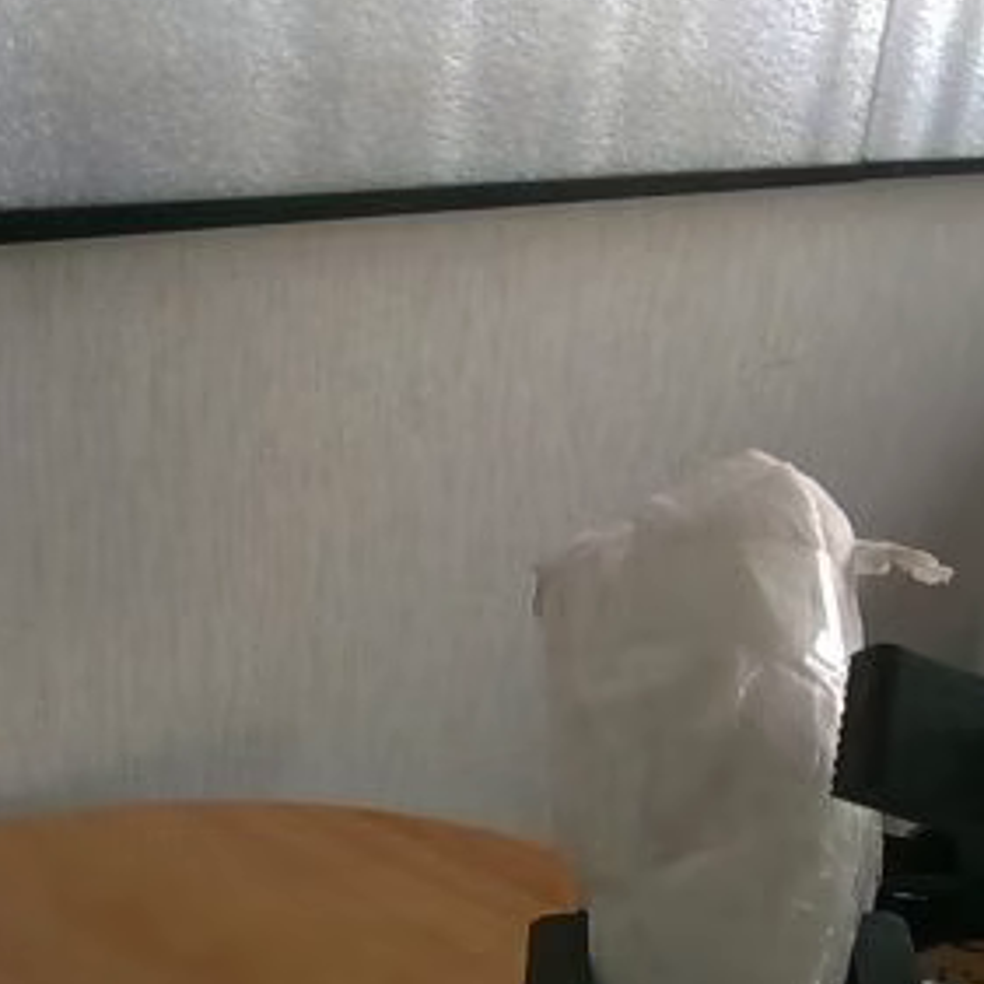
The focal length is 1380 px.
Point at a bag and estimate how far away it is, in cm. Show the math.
Position in the image: (723, 772)
Opposite edges: (552, 811), (876, 851)
Apparent size = √((876 − 552)² + (851 − 811)²) = 326 px
Physical size ≈ 4.1 cm
Depth = focal length × physical size ÷ apparent size = 1380 × 4.1 ÷ 326 = 17.4 cm
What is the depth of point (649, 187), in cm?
68.1
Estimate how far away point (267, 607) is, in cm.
64.2
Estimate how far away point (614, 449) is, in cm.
78.1
